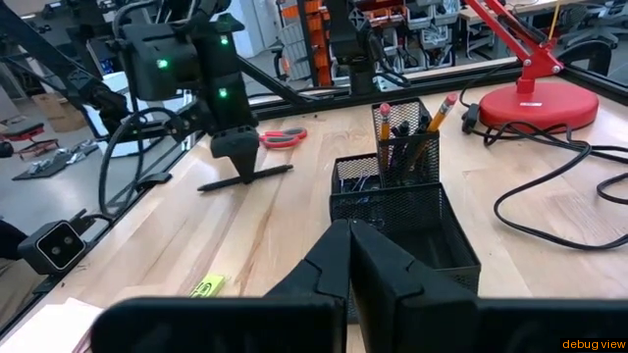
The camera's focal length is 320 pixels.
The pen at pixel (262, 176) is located 0.378m from the end effector's fingertips.
